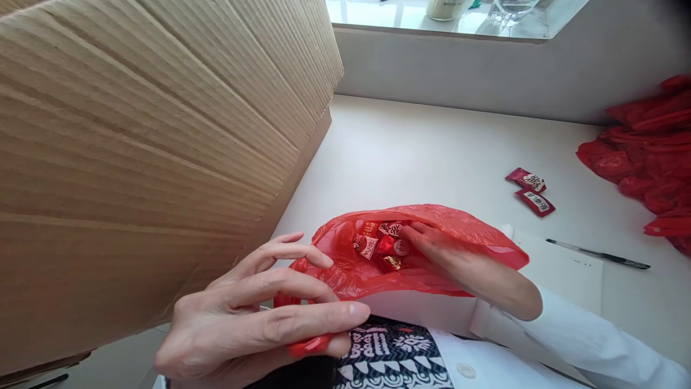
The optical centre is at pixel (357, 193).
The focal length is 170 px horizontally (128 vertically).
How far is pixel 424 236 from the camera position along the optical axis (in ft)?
0.685

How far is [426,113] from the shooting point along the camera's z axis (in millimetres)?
429

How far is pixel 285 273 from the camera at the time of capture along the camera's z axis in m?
0.095

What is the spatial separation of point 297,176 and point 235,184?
7.67 inches

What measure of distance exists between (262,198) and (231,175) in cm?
4.0

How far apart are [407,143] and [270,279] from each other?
441 millimetres

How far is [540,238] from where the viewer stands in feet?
0.989

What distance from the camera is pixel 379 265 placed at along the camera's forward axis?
0.889 feet

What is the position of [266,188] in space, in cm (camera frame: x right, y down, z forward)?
(-8.9, -0.7, 16.7)

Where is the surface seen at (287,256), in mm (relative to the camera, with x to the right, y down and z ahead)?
(-45, 54, 111)

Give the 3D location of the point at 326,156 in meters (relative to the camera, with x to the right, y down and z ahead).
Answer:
(-0.075, -0.123, 0.423)

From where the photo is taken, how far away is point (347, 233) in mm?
244

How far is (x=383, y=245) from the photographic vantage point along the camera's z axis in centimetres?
27.4

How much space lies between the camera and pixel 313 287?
9.8 centimetres

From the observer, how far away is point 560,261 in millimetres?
285
